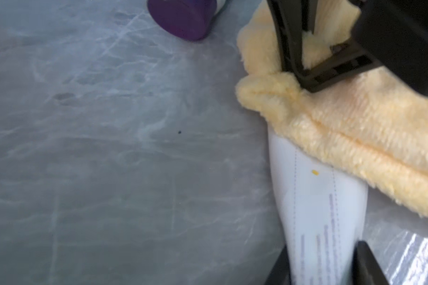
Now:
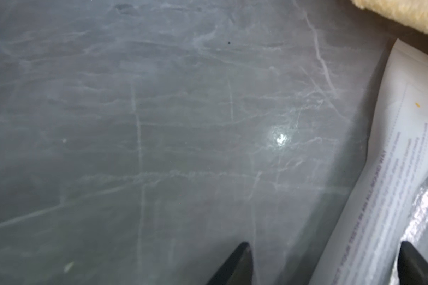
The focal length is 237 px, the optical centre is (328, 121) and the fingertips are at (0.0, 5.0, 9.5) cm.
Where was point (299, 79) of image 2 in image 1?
[258, 172]
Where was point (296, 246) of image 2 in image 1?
out of view
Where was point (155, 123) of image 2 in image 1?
[76, 244]
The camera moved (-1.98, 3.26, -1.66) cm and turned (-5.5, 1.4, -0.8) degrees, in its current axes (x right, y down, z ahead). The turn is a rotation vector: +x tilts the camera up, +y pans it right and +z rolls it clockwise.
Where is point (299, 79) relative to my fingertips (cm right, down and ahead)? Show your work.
Same point in image 1: (258, 172)
Lens distortion: small
With the camera's turn undone = (258, 172) rotated by (5.5, -1.4, 0.8) degrees = (252, 148)
Disparity in y = 148 - 79 = 69 px
Pixels from centre = 148 - 121 = 27 px
Depth = (focal length * move down - pixels from centre * move ahead) / disparity = (237 * 3.26 - 27 * (-1.66)) / 69 = (772.62 - (-44.82)) / 69 = 817.44 / 69 = 11.8 cm
Right of the camera = (x - centre x) * depth / focal length = (299 - 328) * 11.8 / 237 = -1.4 cm
Down from the camera = (y - centre y) * depth / focal length = (79 - 121) * 11.8 / 237 = -2.1 cm
Offset = (right, down, depth) - fingertips = (-1.4, -2.1, 11.8) - (0.0, 5.0, 9.5) = (-1.4, -7.1, 2.3) cm
Would closing now pinch that exact spot? no
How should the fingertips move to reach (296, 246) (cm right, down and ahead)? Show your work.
Same point in image 1: out of view, so can't triangulate
Depth: about 10.2 cm
Right of the camera: about -1.4 cm
Down from the camera: about 5.1 cm
Offset = (right, down, depth) - fingertips = (-1.4, 5.1, 10.2) - (0.0, 5.0, 9.5) = (-1.4, 0.1, 0.7) cm
Would closing now pinch that exact spot? maybe
